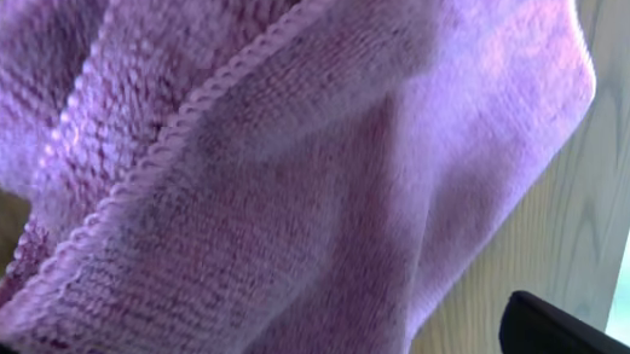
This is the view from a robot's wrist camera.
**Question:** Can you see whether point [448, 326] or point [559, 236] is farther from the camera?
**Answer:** Point [559, 236]

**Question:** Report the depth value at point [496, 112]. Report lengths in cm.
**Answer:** 13.4 cm

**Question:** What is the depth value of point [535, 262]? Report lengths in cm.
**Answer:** 26.9 cm

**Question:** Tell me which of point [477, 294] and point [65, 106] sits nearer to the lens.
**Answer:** Point [65, 106]

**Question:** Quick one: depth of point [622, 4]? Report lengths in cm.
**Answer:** 21.4 cm

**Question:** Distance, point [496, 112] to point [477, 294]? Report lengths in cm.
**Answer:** 13.8 cm

